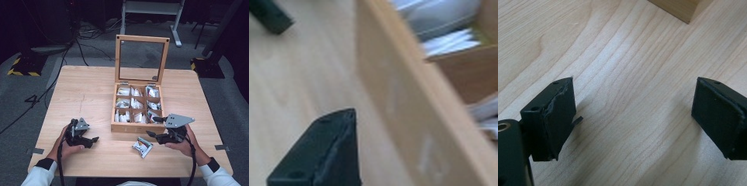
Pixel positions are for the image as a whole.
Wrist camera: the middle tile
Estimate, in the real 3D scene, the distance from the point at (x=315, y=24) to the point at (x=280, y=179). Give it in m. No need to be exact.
0.26 m
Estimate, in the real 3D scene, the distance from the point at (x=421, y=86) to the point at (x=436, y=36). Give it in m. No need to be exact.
0.08 m
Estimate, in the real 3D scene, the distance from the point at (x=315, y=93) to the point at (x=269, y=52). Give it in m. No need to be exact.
0.06 m
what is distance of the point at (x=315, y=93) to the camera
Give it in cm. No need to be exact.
27 cm
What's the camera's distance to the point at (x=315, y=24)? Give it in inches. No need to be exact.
13 in
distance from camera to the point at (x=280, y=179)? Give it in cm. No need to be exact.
7 cm
